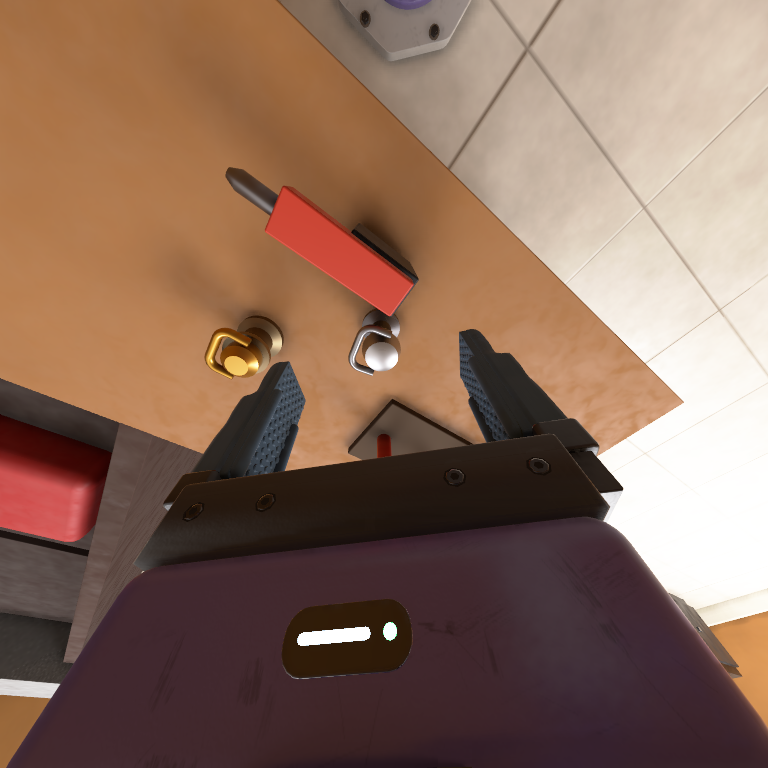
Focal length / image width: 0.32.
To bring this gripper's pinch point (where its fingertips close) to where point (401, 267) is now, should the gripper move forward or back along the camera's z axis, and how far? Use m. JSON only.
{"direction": "forward", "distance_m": 0.087}

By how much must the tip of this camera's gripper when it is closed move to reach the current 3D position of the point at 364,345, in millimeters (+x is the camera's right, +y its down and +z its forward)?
(-17, -32, 137)

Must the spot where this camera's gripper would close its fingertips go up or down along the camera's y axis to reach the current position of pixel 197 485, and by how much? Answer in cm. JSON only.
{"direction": "down", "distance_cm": 3.5}

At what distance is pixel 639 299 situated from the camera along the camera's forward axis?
1072 millimetres

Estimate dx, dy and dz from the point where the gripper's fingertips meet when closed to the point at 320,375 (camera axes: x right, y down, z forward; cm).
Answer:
(-8.7, -0.3, 24.0)

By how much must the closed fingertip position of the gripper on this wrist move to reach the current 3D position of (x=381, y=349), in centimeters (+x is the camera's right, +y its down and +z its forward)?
(0.1, -2.6, 12.2)

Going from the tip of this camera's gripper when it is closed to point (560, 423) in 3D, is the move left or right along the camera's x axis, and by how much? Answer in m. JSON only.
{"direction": "right", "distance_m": 0.054}

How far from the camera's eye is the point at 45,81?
0.229 metres

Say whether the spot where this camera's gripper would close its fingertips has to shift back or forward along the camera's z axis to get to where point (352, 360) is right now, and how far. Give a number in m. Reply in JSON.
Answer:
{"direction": "forward", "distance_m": 0.134}

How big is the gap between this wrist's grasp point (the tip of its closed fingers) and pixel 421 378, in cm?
25.4

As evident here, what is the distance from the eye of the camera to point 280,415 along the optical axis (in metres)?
0.129

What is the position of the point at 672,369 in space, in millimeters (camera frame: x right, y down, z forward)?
(1322, -66, 1255)

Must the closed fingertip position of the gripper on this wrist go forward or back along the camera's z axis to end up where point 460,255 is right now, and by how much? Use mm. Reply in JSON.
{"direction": "forward", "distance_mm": 156}

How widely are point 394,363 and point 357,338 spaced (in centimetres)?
4.6

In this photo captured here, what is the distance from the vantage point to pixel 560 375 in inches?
15.81

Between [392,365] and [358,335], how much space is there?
0.047 metres

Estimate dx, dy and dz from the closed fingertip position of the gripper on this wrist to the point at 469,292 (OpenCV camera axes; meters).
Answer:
(0.108, -0.102, 0.179)

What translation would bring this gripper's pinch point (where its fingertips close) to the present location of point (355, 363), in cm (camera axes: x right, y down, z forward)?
(-2.6, -1.3, 13.7)

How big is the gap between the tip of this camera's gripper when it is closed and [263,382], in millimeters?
59

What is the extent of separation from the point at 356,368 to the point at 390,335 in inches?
2.04
